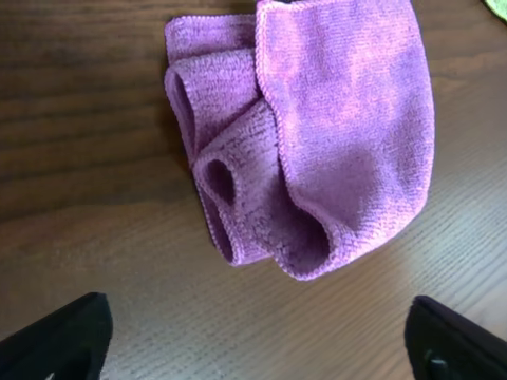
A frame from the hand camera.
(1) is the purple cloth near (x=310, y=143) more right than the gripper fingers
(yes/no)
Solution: yes
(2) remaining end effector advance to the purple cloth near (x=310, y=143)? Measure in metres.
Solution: approximately 0.096 m
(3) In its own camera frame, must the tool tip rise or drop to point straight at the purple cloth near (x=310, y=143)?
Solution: up
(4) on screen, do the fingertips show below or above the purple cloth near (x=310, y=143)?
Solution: below
